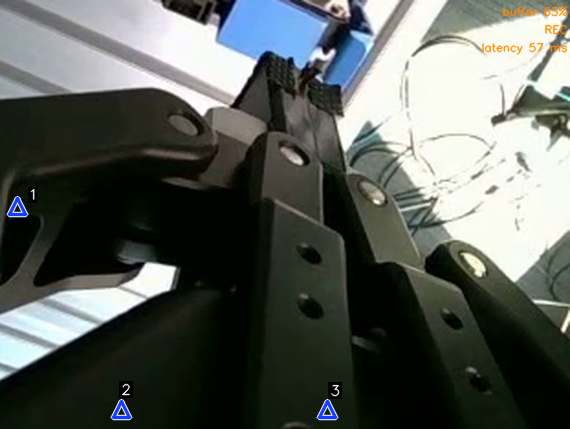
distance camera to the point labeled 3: 0.073m
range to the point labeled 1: 0.087m
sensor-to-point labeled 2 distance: 0.070m
